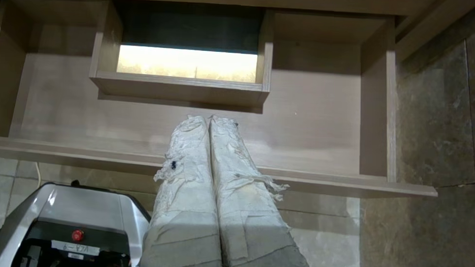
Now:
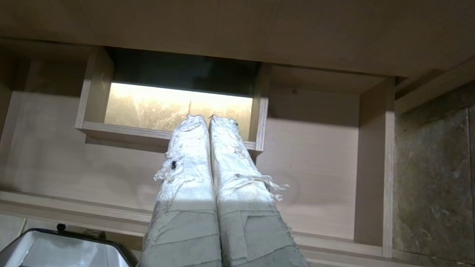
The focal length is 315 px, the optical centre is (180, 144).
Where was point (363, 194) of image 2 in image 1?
[367, 135]
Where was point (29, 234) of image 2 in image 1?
[44, 188]
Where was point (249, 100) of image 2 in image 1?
[254, 56]
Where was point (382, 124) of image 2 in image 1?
[383, 65]
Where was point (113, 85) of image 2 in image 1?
[122, 46]
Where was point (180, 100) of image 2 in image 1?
[187, 56]
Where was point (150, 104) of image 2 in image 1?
[158, 62]
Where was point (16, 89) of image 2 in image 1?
[29, 51]
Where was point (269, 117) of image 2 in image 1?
[274, 67]
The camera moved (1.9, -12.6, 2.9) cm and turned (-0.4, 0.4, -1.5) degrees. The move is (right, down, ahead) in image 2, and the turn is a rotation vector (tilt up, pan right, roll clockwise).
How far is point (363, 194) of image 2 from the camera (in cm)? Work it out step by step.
Same point in image 1: (367, 135)
Lens distortion: small
With the camera's turn undone = (367, 135) rotated by (0.4, -0.4, 1.5) degrees = (364, 138)
Shift in y = 138 - 194 = -56 px
Pixels from centre = 138 - 144 = -6 px
Depth = (focal length * move down - pixels from centre * move ahead) / shift = (315 * (-12.6) - (-6) * 2.9) / (-56) = (-3969 - (-17.4)) / (-56) = -3951.6 / (-56) = 70.6 cm
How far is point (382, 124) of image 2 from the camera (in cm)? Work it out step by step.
Same point in image 1: (383, 65)
Lens distortion: small
With the camera's turn undone = (383, 65) rotated by (0.4, -0.4, 1.5) degrees = (382, 68)
Shift in y = 68 - 124 = -56 px
Pixels from centre = 68 - 144 = -76 px
Depth = (focal length * move down - pixels from centre * move ahead) / shift = (315 * (-12.6) - (-76) * 2.9) / (-56) = (-3969 - (-220.4)) / (-56) = -3748.6 / (-56) = 66.9 cm
